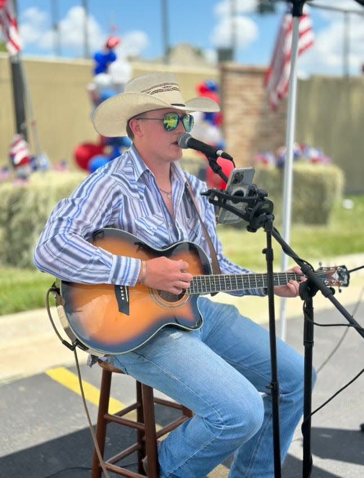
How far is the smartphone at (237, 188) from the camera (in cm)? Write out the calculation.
Edges: (244, 167), (229, 223)
Real size across the line of sight ≈ 21.2 cm
Size in the image = sqrt((244 - 229)^2 + (223 - 167)^2) = 58 px
Focal length ≈ 590 px
Depth = focal length * real size / size in the image = 590 * 21.2 / 58 = 215.7 cm
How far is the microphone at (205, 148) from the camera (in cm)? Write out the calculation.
Edges: (178, 139), (232, 158)
Real size across the line of sight ≈ 22.1 cm
Size in the image = sqrt((232 - 178)^2 + (158 - 139)^2) = 57 px
Depth = focal length * real size / size in the image = 590 * 22.1 / 57 = 228.8 cm
